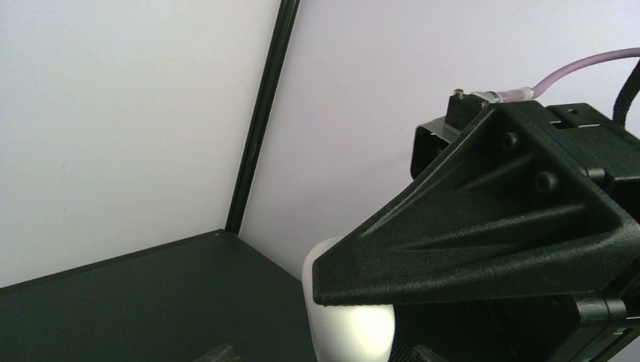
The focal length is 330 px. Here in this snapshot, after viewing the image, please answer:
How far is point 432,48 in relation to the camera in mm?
593

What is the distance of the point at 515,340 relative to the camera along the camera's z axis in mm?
129

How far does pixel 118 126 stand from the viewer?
554 millimetres

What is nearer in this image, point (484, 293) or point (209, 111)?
point (484, 293)

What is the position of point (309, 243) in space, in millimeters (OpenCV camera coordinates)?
(-33, 142, 783)

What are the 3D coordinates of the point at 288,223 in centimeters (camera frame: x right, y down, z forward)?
(-8.4, 9.9, 81.2)

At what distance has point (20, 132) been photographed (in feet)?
1.482

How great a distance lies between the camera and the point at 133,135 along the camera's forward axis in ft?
1.908

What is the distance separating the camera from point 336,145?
2.361ft

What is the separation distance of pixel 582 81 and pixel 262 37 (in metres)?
0.599

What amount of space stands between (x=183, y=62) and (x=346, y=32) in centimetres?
32.9

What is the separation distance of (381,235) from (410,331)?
67 mm

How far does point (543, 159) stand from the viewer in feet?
0.308

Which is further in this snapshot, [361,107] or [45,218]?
[361,107]

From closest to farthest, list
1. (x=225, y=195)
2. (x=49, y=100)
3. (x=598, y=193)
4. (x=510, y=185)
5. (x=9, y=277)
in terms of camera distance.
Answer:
(x=598, y=193) → (x=510, y=185) → (x=49, y=100) → (x=9, y=277) → (x=225, y=195)

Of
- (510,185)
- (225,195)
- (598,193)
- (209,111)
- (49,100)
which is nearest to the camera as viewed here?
(598,193)

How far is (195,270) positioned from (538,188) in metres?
0.685

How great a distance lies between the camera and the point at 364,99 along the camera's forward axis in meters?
0.674

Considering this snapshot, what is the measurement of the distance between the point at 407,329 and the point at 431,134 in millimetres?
102

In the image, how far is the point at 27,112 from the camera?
449 mm

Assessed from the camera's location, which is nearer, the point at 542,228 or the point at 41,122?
the point at 542,228

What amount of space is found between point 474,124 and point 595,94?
1.708 feet

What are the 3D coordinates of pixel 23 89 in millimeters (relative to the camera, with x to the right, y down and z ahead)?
(-401, -126, 434)
